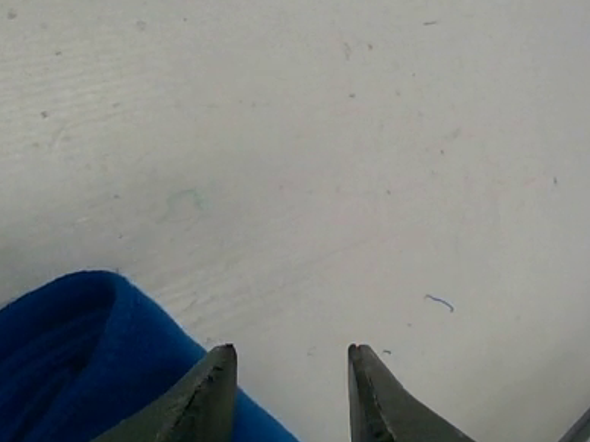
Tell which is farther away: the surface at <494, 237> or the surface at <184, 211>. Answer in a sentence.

The surface at <494, 237> is deeper.

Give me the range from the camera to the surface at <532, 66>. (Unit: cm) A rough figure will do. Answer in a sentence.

It's about 36 cm away.

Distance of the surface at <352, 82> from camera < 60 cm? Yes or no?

Yes.

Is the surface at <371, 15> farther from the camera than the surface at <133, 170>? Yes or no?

Yes.

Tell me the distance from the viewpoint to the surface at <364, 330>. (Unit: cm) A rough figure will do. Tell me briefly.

27 cm or so.

